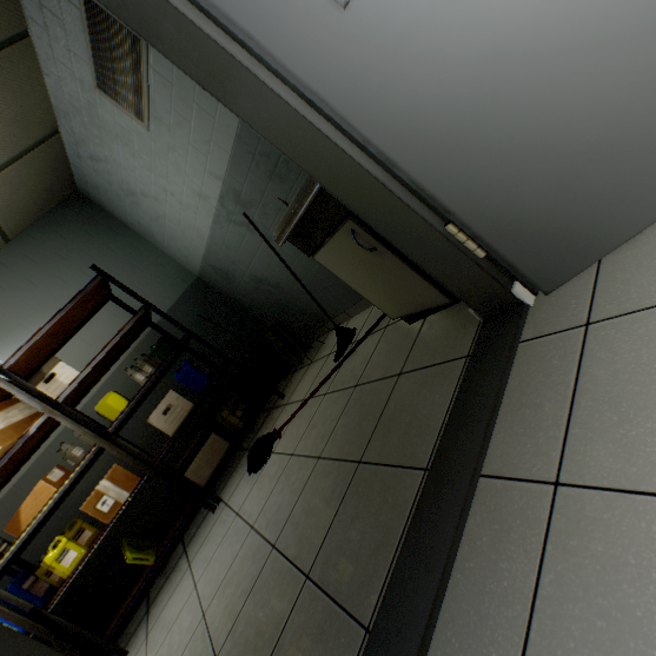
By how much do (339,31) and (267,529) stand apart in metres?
2.36

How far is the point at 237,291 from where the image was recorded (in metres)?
4.56

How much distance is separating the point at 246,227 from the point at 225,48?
2.23 meters

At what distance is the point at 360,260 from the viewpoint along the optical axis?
190 centimetres

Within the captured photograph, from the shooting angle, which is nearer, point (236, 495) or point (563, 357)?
point (563, 357)

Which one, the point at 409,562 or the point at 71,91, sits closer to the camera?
the point at 409,562

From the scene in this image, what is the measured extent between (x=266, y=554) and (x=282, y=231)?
171cm

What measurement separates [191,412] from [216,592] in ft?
5.55

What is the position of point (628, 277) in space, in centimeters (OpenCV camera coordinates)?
(89, -15, 111)

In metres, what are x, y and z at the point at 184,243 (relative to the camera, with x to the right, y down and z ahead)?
(-1.62, -0.96, 4.21)

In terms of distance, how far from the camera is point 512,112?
3.39 ft

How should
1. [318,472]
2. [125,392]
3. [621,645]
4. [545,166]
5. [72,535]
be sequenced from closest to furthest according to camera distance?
[621,645] < [545,166] < [318,472] < [72,535] < [125,392]

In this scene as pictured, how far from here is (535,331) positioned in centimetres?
131

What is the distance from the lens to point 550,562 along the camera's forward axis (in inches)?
32.5

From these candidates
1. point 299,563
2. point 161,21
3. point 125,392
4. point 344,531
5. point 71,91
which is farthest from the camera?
point 125,392

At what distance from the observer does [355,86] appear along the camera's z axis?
1092 mm

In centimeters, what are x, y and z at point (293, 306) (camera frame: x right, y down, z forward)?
(-38, -24, 416)

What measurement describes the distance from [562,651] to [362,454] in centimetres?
114

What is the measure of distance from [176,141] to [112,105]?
0.59 metres

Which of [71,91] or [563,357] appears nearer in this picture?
[563,357]

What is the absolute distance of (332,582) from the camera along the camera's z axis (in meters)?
1.42

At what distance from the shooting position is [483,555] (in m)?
0.97

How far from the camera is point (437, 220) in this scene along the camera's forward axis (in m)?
1.35
